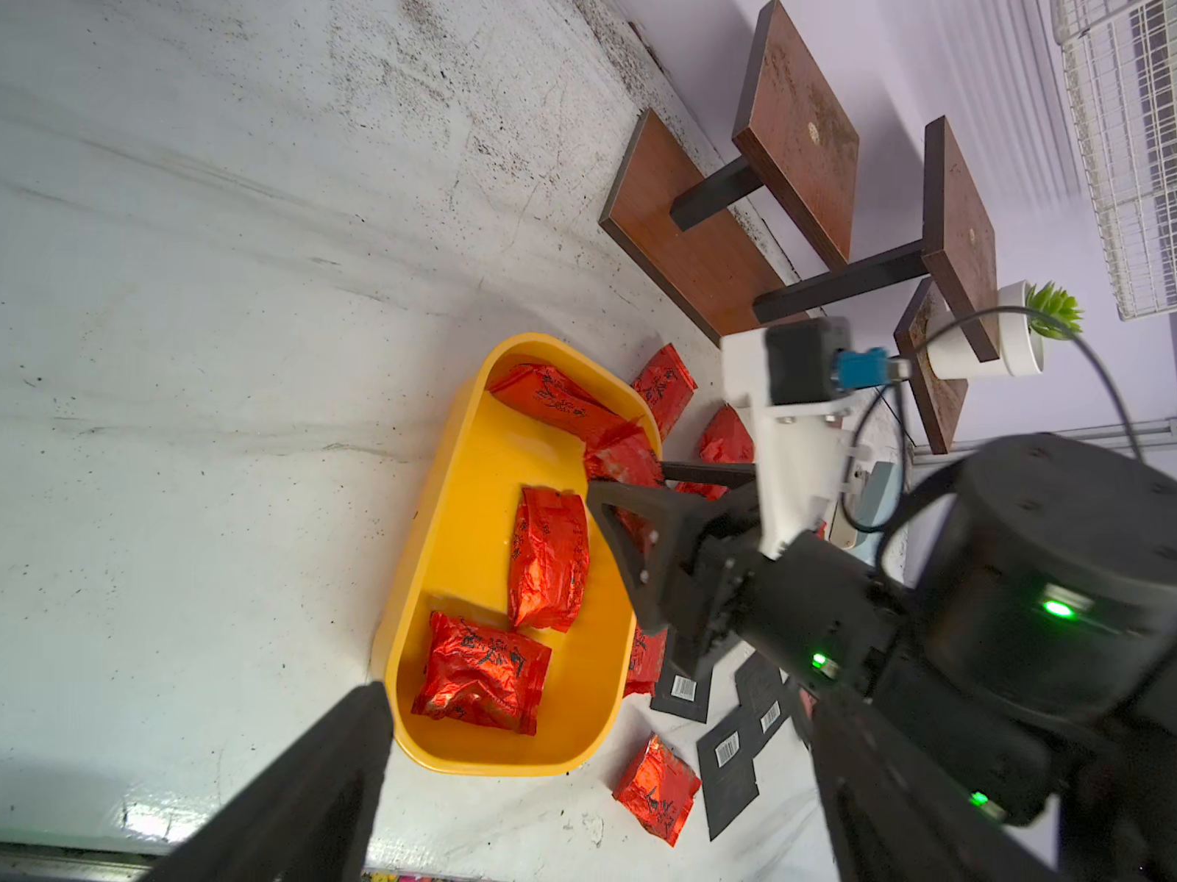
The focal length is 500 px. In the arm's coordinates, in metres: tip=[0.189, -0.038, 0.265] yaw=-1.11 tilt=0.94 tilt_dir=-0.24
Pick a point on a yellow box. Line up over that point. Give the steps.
Yellow box: pixel (499, 451)
Where the gripper would land: (311, 601)
Error right in the picture ≈ 0.112 m
Error up in the picture ≈ 0.092 m
Picture right, in the arm's axes = (cos(yaw), sin(yaw)) = (cos(-1.11), sin(-1.11)) = (0.445, -0.896)
Picture up, in the arm's axes = (-sin(yaw), cos(yaw)) = (0.896, 0.445)
Move = error right * picture right + error up * picture up = 0.112 * (0.445, -0.896) + 0.092 * (0.896, 0.445) = (0.132, -0.059) m
Goal = tip + move = (0.189, -0.038) + (0.132, -0.059) = (0.321, -0.097) m
Distance to move = sqrt(0.132^2 + (-0.059)^2) = 0.145 m
Lined up already (within 0.02 m)? 0.145 >= 0.02, so no
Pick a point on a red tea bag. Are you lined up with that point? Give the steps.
Red tea bag: pixel (656, 788)
Where the gripper would land: (311, 601)
Error right in the picture ≈ 0.262 m
Error up in the picture ≈ -0.158 m
Picture right, in the arm's axes = (cos(yaw), sin(yaw)) = (cos(-1.11), sin(-1.11)) = (0.445, -0.896)
Picture up, in the arm's axes = (-sin(yaw), cos(yaw)) = (0.896, 0.445)
Move = error right * picture right + error up * picture up = 0.262 * (0.445, -0.896) + (-0.158) * (0.896, 0.445) = (-0.025, -0.305) m
Goal = tip + move = (0.189, -0.038) + (-0.025, -0.305) = (0.164, -0.343) m
Distance to move = sqrt((-0.025)^2 + (-0.305)^2) = 0.306 m
Lined up (within 0.02 m)? 0.306 >= 0.02, so no
